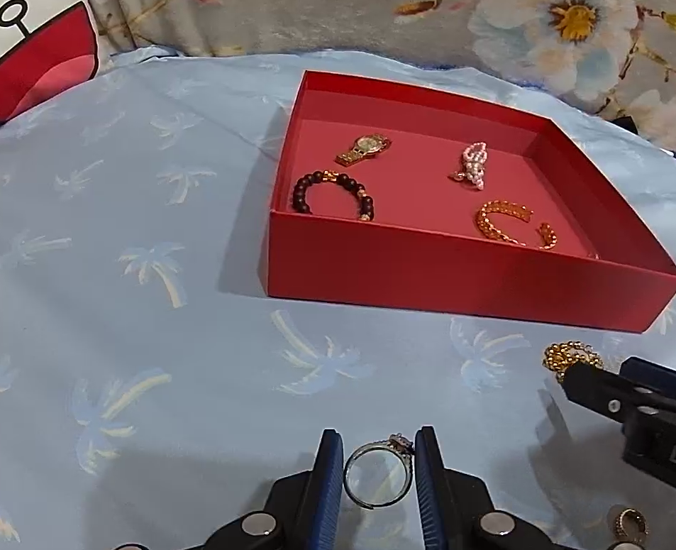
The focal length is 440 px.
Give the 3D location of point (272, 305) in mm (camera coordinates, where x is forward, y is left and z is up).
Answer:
(208, 32, -14)

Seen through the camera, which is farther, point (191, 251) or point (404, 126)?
point (404, 126)

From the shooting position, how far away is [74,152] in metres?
0.31

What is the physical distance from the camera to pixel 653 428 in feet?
0.33

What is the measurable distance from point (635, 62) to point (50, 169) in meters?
0.68

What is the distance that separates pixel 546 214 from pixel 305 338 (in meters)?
0.24

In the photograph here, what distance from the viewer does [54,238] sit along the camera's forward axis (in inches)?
8.85

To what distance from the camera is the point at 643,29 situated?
1.318 feet

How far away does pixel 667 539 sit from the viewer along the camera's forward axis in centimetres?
12.7

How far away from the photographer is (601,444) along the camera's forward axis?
0.17 metres

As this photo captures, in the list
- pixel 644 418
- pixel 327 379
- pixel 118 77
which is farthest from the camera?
pixel 118 77

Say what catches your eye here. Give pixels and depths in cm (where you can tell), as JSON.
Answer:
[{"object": "silver ring", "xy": [378, 475]}, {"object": "small gold ring", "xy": [628, 521]}, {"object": "red box", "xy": [448, 285], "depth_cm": 20.6}, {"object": "blue palm-print cloth", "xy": [56, 328], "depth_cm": 17.6}]

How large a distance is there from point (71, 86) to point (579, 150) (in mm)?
514

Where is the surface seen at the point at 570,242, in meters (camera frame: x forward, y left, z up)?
(0.297, -0.175, 0.029)

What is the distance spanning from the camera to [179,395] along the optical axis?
162 mm

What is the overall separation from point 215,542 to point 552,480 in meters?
0.15

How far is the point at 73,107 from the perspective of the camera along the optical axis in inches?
14.09

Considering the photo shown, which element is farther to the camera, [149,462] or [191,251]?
[191,251]
